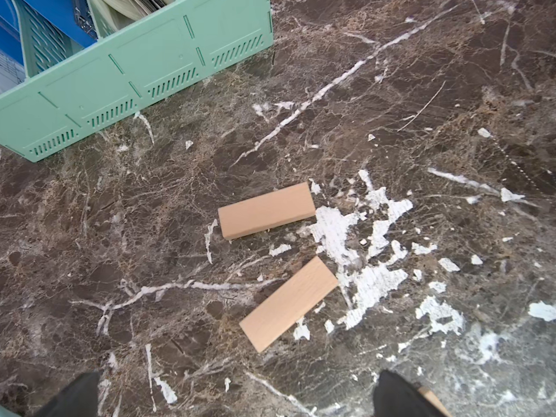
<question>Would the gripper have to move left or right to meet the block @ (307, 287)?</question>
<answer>Right, judging by the image.</answer>
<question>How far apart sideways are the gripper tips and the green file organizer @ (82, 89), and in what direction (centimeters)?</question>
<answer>My estimate is 15.9 centimeters left.</answer>
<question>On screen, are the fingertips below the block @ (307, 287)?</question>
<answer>Yes.</answer>
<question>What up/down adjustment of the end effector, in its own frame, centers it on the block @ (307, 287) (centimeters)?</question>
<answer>It's 7.1 centimeters down.</answer>
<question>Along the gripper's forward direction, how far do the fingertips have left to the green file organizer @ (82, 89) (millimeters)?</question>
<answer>266 millimeters in the pointing direction.</answer>
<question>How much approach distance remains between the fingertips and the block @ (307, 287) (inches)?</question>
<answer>5.4 inches forward.</answer>
